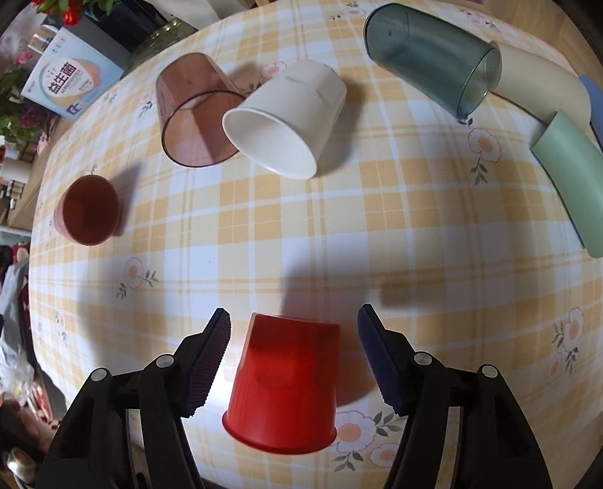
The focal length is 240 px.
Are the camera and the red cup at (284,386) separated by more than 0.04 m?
yes
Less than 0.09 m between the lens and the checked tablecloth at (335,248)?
no
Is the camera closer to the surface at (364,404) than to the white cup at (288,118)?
no
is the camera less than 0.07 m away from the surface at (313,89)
no
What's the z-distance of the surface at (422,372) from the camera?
approximately 0.063 m
